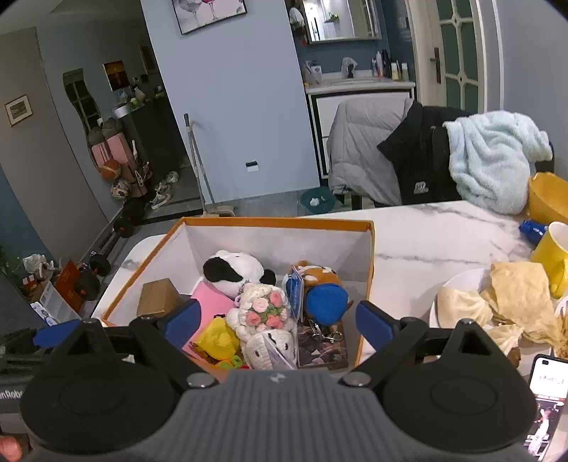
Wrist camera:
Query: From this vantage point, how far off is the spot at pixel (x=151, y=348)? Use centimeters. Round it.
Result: Approximately 7 cm.
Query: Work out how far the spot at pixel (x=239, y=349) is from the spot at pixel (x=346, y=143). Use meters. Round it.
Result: ~0.74 m
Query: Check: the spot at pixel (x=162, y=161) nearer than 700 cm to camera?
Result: yep
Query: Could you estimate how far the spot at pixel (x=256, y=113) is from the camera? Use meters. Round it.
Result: About 1.63 m from the camera.
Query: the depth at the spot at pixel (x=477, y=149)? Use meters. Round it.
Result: It's roughly 0.45 m from the lens.
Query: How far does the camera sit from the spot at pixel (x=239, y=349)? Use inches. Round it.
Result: 12 in or so.
